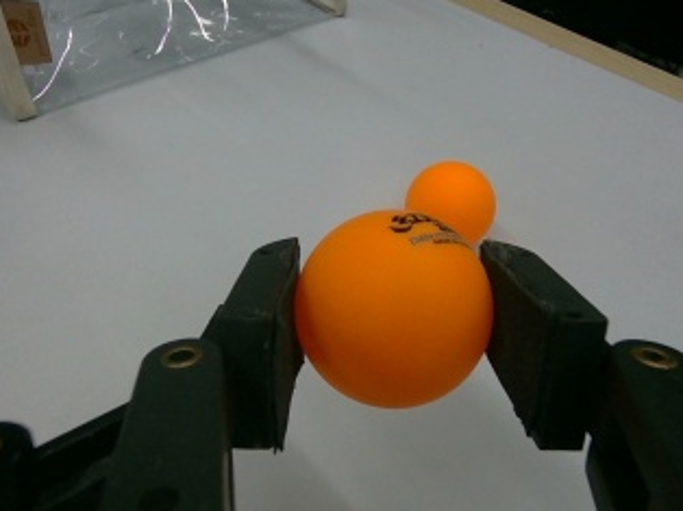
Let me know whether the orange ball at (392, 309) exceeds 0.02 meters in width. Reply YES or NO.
YES
